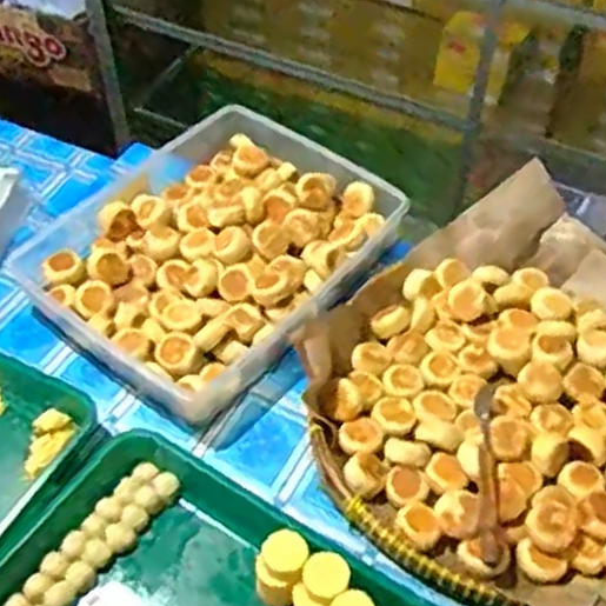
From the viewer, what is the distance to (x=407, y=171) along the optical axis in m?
1.733

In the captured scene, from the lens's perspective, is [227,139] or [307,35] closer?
[227,139]

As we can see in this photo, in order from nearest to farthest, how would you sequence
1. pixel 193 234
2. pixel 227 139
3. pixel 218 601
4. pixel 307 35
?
pixel 218 601
pixel 193 234
pixel 227 139
pixel 307 35

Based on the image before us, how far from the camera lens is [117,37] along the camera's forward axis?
4.995 feet

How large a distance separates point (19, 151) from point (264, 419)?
551mm

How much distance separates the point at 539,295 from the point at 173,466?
0.407 metres

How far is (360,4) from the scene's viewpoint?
1545 millimetres

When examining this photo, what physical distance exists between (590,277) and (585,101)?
68.7 centimetres

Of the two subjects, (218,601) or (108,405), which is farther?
(108,405)

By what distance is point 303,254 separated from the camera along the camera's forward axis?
86.9 cm

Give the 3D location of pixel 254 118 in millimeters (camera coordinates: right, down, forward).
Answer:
(-59, -226, 986)

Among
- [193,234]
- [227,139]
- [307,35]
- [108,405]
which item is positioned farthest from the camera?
[307,35]

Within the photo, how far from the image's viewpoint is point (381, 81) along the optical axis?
1.615 m

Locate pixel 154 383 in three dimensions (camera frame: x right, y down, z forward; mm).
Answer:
(-138, 75, 750)

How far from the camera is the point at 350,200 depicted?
2.984 ft

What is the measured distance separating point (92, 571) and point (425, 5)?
3.849 ft

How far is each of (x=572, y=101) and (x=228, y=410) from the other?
979 mm

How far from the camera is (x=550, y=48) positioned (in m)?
1.245

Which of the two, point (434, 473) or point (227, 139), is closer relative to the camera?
point (434, 473)

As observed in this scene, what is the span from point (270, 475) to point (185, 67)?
1085 millimetres

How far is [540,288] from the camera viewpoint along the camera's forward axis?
0.826 meters

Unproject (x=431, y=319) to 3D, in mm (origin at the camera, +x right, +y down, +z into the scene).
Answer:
(132, 17, 820)

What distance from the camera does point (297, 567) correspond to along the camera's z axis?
0.626 meters
